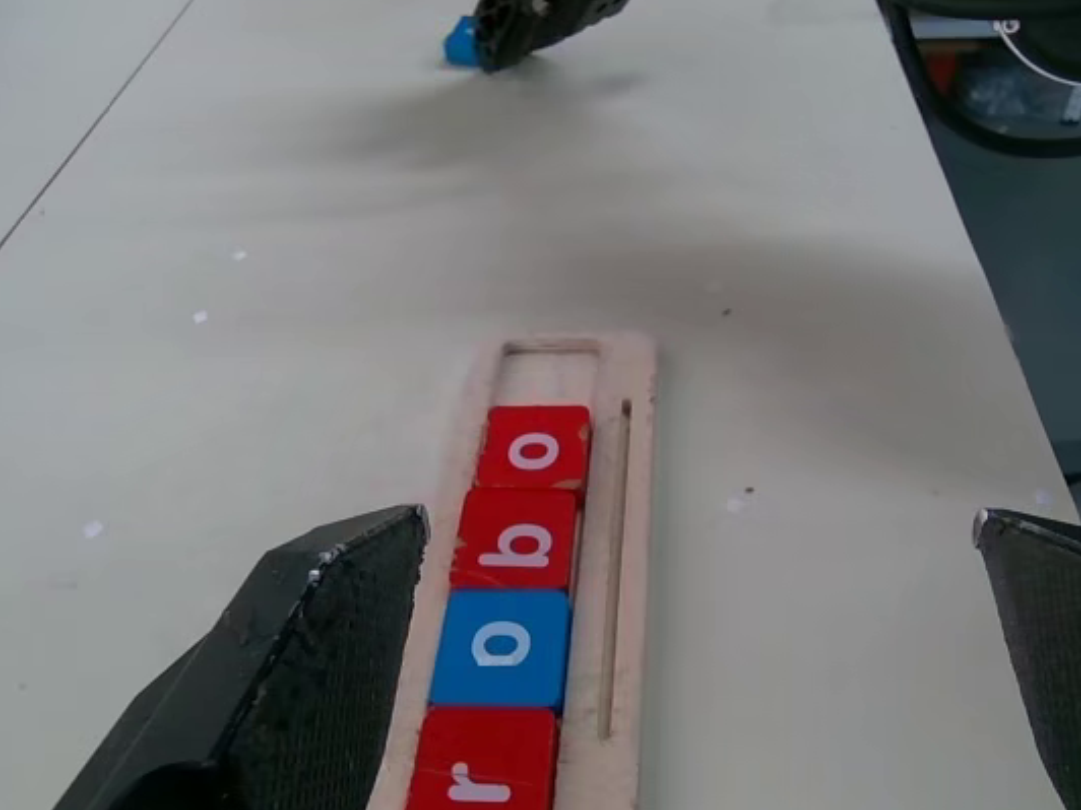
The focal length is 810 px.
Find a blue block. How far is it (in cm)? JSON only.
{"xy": [504, 638], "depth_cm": 19.4}
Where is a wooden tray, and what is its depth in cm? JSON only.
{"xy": [604, 374], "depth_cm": 25.3}
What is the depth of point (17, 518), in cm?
22.4
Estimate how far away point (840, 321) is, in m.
0.267
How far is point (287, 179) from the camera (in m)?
0.325
